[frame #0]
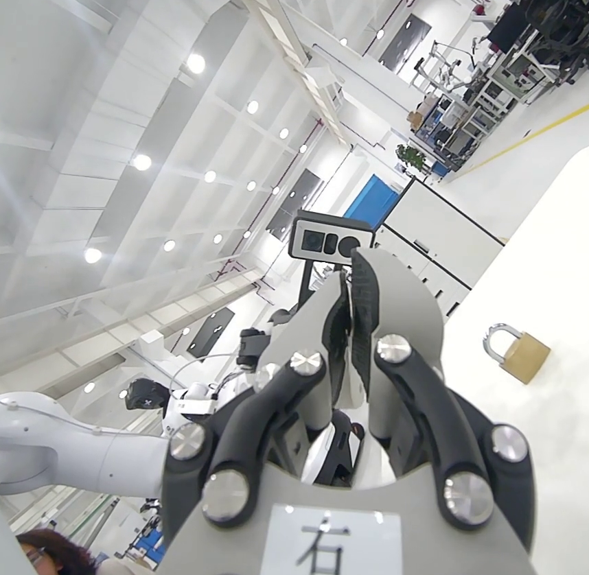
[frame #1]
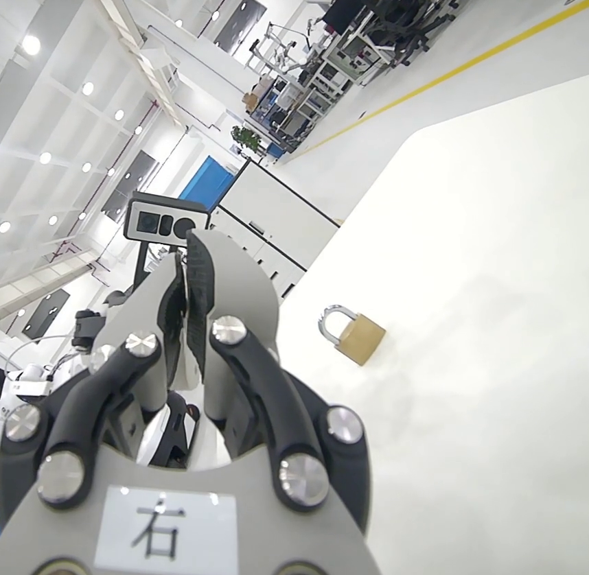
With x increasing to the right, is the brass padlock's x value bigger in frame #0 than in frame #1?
yes

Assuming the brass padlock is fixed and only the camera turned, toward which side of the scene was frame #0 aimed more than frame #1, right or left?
left

